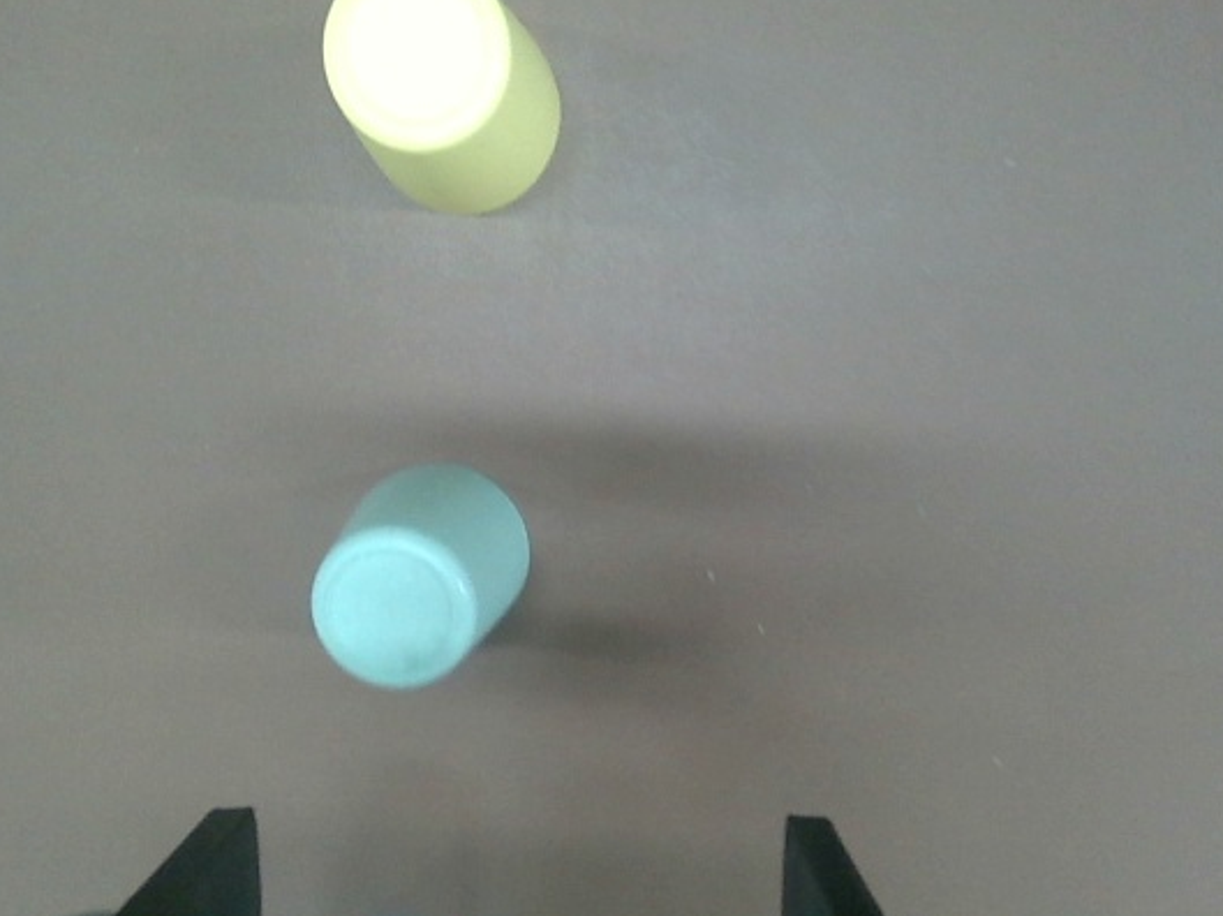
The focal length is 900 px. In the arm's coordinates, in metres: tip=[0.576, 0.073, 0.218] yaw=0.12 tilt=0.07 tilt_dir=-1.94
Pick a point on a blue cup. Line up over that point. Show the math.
Blue cup: at (426, 565)
Going straight down, the gripper lands at: (575, 559)
Gap right in the picture ≈ -0.044 m
Gap up in the picture ≈ 0.019 m
Picture right, in the arm's axes = (cos(yaw), sin(yaw)) = (cos(0.12), sin(0.12)) = (0.993, 0.120)
Picture up, in the arm's axes = (-sin(yaw), cos(yaw)) = (-0.120, 0.993)
Move = gap right × picture right + gap up × picture up = -0.044 × (0.993, 0.120) + 0.019 × (-0.120, 0.993) = (-0.046, 0.014) m
Goal = tip + move = (0.576, 0.073) + (-0.046, 0.014) = (0.530, 0.087) m
Distance to move = √((-0.046)² + 0.014²) = 0.048 m
Lined up before moving (within 0.02 m)? 0.048 ≥ 0.02, so no
